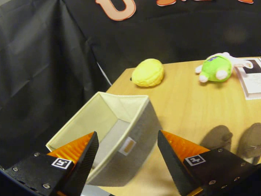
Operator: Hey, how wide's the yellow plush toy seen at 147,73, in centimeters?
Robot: 15.3 centimeters
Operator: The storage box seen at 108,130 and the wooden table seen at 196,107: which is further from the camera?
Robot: the storage box
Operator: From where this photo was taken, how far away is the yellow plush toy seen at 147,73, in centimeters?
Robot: 52.9 centimeters
